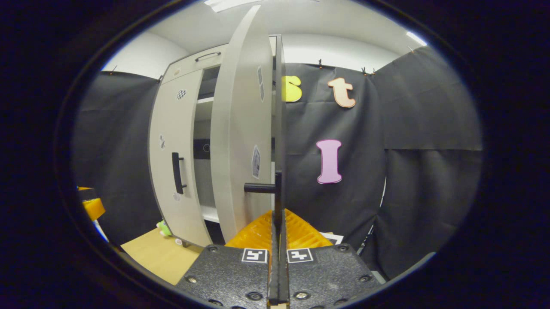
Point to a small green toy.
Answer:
(163, 228)

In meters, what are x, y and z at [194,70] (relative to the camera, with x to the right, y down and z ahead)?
(-0.286, -0.350, 0.323)

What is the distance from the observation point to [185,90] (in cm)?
33.2

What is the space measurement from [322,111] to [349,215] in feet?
2.835

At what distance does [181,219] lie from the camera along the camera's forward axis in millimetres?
390

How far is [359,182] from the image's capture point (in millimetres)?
827

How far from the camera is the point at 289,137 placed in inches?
31.74

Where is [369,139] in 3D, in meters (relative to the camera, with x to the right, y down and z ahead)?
(0.649, -0.147, 0.792)

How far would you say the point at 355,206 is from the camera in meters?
0.844

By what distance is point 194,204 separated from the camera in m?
0.372

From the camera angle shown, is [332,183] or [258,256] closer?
[258,256]

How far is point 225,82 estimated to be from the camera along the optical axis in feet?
0.281

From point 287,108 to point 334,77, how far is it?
47.3 centimetres

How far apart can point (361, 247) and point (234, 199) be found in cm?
149.0

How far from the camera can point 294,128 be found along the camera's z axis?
2.631 ft

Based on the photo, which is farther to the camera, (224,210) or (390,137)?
(390,137)

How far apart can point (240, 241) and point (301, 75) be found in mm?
1025

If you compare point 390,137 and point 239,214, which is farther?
point 390,137
